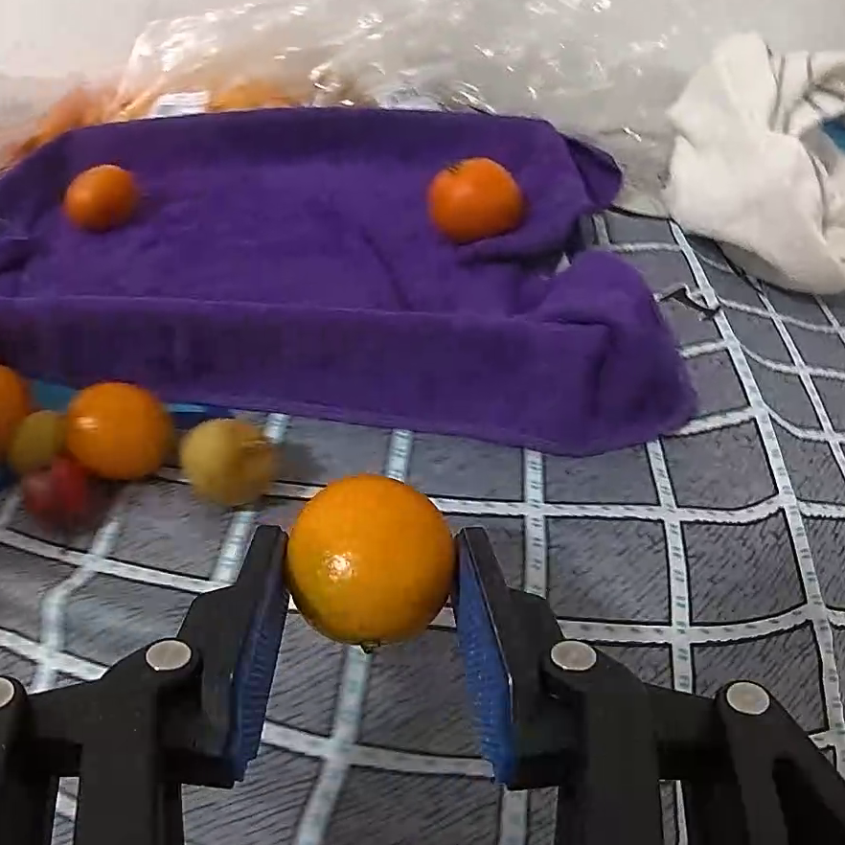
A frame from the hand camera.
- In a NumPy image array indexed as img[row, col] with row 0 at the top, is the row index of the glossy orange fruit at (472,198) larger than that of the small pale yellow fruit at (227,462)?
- No
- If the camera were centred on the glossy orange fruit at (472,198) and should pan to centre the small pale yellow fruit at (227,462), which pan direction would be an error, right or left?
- Right
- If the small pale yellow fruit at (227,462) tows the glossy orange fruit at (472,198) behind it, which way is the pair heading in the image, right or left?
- Left
